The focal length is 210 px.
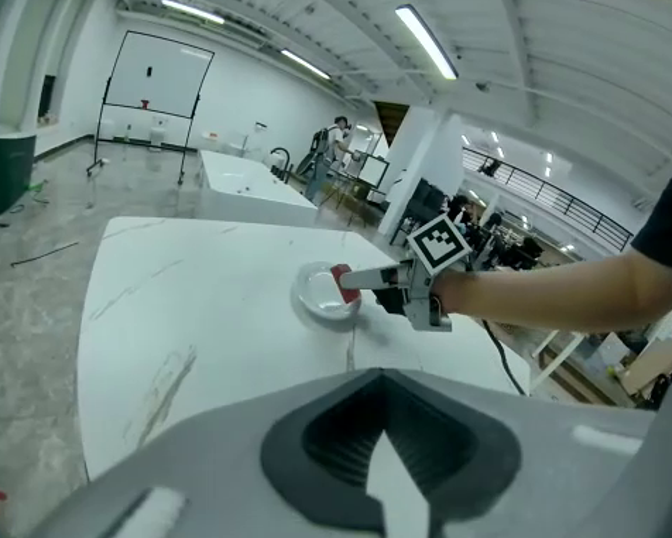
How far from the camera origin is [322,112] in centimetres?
502.7

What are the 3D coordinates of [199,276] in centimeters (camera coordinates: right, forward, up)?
(-21.6, 32.2, -1.2)

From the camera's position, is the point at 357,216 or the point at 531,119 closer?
the point at 531,119

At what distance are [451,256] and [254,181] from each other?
252.3 centimetres

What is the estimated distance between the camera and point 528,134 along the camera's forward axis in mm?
2033

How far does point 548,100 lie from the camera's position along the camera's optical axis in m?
1.425

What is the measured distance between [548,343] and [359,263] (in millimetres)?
3618

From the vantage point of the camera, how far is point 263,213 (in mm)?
1550

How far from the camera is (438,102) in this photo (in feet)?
10.006

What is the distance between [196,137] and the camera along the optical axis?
13.325 ft

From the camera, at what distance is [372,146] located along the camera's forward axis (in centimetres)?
542.9

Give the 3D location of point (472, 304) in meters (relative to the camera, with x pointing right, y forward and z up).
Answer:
(0.188, 0.256, -0.052)

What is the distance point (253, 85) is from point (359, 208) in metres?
3.922

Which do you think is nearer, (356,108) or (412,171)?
(412,171)

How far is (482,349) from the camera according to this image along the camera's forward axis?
39.8cm

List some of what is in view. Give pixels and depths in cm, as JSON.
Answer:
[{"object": "plate", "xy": [314, 308], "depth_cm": 34.6}]

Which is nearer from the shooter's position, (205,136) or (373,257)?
(373,257)

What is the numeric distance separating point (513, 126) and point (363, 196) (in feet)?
10.934
